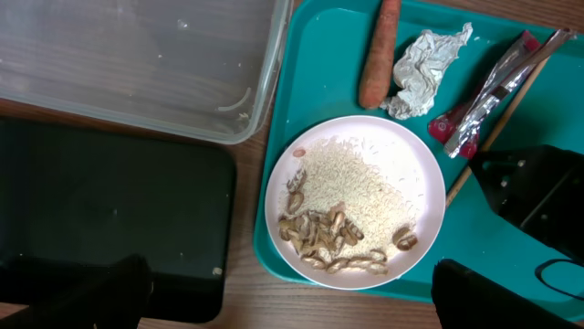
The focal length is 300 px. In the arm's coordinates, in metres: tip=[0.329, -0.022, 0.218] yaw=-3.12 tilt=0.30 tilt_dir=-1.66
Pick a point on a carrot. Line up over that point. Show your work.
Carrot: at (376, 78)
Going straight down, the gripper lands at: (284, 166)
Error right in the picture ~ 0.085 m
Error up in the picture ~ 0.087 m
Picture right, in the arm's axes = (cos(yaw), sin(yaw)) = (cos(-3.12), sin(-3.12)) = (-1.000, -0.022)
Picture up, in the arm's axes = (-sin(yaw), cos(yaw)) = (0.022, -1.000)
Move = error right * picture right + error up * picture up = 0.085 * (-1.000, -0.022) + 0.087 * (0.022, -1.000) = (-0.083, -0.089) m
Target = tip + move = (0.329, -0.022) + (-0.083, -0.089) = (0.246, -0.111) m
Distance to move = sqrt((-0.083)**2 + (-0.089)**2) = 0.122 m
Lined up to begin with (within 0.02 m)? 0.122 >= 0.02, so no
